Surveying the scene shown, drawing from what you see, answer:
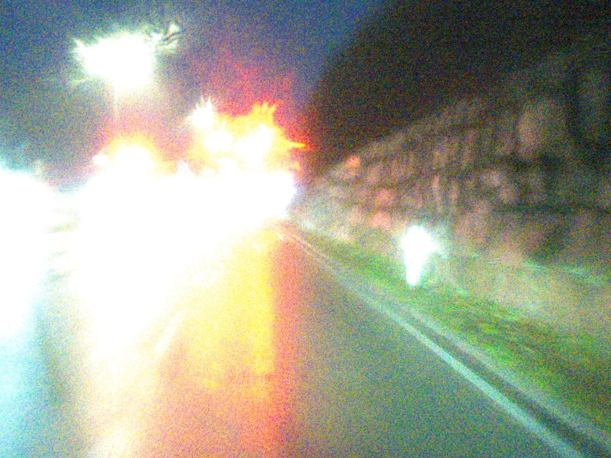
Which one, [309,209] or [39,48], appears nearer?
[39,48]

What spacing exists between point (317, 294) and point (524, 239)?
415 cm

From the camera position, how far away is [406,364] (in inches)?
320

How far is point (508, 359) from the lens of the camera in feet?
25.6

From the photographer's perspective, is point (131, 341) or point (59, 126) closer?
point (131, 341)

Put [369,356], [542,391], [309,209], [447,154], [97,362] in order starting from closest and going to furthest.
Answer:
[542,391]
[97,362]
[369,356]
[447,154]
[309,209]

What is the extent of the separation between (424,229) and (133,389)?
8.38 m

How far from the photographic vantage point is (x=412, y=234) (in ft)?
46.7

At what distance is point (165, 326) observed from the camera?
32.1 ft

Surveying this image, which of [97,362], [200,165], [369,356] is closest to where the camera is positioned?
[97,362]

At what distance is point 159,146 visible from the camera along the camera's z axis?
253 ft

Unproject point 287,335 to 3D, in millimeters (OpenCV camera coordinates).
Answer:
(-214, 1205, 9574)

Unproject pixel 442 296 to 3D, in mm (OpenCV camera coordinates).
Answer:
(2124, 994, 12618)

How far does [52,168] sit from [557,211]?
2238cm

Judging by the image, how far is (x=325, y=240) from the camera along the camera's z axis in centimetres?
2881

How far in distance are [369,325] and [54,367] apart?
4.40 metres

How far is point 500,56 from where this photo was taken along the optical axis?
26.0m

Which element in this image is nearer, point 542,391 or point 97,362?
point 542,391

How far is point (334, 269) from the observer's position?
63.5 feet

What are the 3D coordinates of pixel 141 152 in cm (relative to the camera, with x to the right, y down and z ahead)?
(-1584, -698, 7698)

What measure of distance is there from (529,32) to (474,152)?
9057 mm

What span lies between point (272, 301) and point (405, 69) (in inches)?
802

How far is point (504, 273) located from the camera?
10.8m
